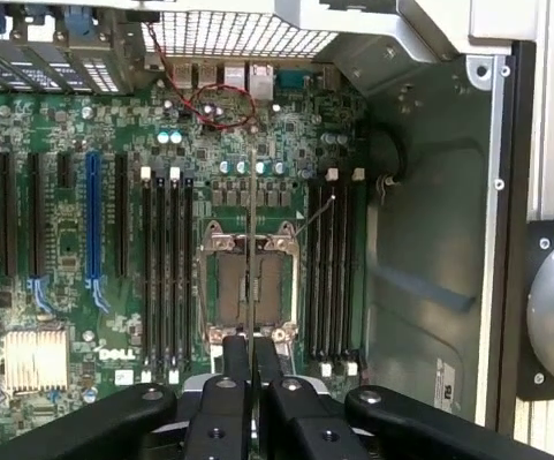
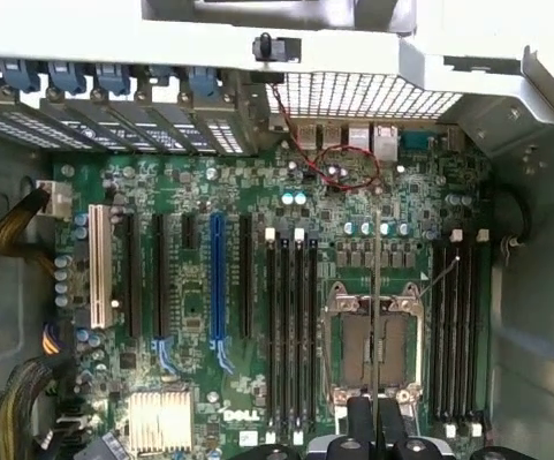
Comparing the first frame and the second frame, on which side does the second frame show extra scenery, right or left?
left
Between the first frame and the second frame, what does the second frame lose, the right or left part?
right
